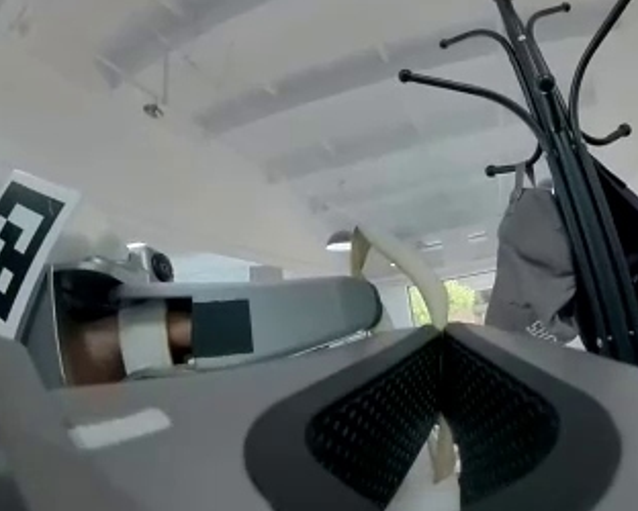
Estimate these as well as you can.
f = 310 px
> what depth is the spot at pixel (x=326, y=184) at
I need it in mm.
5190 mm.
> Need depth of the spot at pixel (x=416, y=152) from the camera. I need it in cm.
412.8 cm.
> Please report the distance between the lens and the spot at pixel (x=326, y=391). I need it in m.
0.079 m.
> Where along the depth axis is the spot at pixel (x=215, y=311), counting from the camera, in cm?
12.6 cm.
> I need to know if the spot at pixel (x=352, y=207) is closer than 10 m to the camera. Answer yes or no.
Yes.
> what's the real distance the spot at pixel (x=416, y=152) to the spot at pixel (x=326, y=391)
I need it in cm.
451.5 cm.
